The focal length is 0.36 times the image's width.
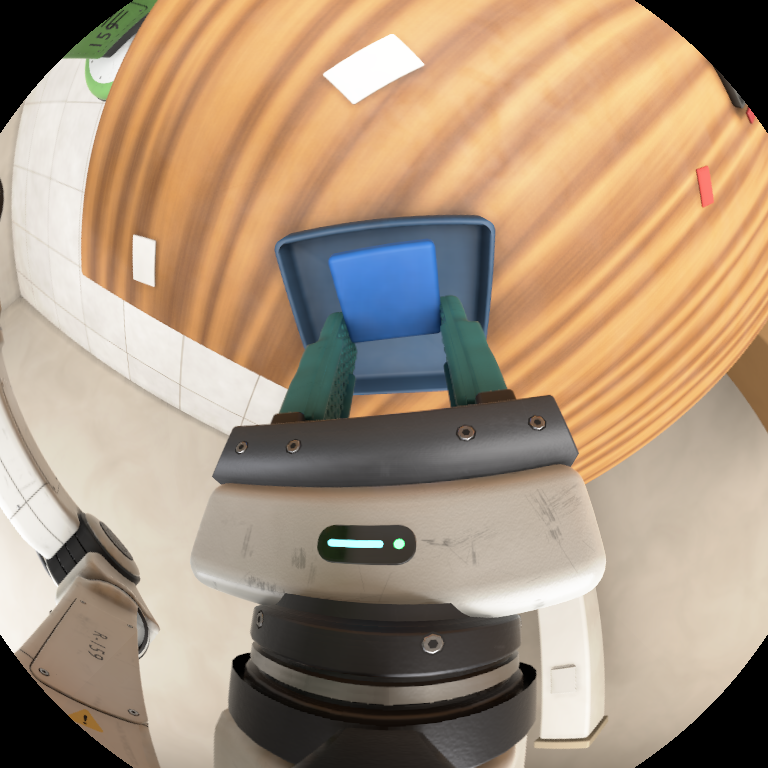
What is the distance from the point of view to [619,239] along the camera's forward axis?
14.8cm

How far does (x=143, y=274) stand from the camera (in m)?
0.182

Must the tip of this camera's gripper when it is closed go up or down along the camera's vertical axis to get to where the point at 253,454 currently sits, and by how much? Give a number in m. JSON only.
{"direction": "down", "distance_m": 0.052}

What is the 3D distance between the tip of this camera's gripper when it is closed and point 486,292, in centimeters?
7.7

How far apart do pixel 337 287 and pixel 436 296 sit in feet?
0.157

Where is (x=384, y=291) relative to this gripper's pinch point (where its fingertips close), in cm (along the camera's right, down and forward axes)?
(-0.6, -1.1, -2.4)

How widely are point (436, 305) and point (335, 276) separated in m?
0.051

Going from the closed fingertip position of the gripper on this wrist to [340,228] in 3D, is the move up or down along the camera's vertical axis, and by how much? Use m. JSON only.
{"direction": "up", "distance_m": 0.064}

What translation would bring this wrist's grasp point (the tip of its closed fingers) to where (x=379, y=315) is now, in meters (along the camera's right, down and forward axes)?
(-0.009, -0.002, -0.015)

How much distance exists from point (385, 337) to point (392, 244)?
0.049 metres

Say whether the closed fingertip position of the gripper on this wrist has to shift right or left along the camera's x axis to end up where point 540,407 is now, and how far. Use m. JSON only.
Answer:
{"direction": "right", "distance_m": 0.033}

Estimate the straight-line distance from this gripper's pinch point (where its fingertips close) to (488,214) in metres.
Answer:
0.108

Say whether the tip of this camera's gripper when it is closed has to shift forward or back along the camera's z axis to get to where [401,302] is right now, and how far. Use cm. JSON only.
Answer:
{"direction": "back", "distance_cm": 2.0}

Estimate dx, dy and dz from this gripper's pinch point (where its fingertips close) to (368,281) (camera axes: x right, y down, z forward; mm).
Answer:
(-14, -15, -27)

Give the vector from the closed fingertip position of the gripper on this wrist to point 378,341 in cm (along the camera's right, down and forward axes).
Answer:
(-1.1, -0.4, 8.3)

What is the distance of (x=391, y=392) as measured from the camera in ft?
0.800

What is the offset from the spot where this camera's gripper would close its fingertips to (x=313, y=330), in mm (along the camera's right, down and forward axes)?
(-66, -13, 76)

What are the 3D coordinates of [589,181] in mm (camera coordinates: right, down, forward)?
(152, -150, 124)

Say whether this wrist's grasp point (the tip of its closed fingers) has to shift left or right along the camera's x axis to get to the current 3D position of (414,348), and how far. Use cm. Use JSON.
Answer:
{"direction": "right", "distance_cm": 2.0}

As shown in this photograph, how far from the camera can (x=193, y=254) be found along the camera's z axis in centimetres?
17.8
